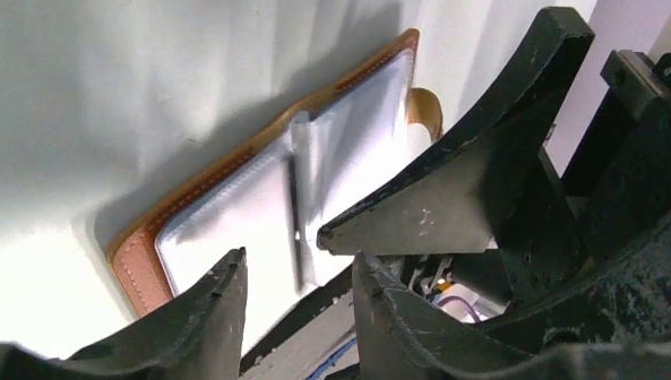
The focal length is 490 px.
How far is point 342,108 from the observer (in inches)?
7.37

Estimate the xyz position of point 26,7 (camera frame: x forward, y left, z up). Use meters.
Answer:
(0.091, 0.060, 0.036)

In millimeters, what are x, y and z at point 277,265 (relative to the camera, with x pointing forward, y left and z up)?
(205, 25, -32)

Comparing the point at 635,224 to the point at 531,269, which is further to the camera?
the point at 531,269

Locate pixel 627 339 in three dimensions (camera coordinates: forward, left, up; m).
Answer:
(0.102, -0.059, -0.031)

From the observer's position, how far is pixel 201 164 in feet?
0.49

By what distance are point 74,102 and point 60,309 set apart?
59mm

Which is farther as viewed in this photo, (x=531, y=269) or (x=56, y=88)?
(x=531, y=269)

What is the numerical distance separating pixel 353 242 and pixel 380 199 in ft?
0.08

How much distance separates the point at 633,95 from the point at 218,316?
125mm

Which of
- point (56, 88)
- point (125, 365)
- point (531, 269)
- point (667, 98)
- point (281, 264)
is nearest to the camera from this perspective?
point (125, 365)

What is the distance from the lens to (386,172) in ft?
0.81

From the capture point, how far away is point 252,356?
237 millimetres

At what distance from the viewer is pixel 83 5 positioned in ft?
0.33

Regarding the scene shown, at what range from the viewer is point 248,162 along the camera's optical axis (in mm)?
162

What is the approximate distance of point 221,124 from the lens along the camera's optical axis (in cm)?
15.1

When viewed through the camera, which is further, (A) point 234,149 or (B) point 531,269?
(B) point 531,269

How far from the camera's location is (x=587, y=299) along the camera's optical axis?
11.3 centimetres

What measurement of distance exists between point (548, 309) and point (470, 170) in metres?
0.07

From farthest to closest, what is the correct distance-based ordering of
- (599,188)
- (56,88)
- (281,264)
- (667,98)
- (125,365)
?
(281,264) > (599,188) > (667,98) > (56,88) > (125,365)

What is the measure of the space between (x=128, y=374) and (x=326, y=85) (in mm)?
154

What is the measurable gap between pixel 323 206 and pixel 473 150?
0.07 meters

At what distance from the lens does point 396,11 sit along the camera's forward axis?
21.1cm
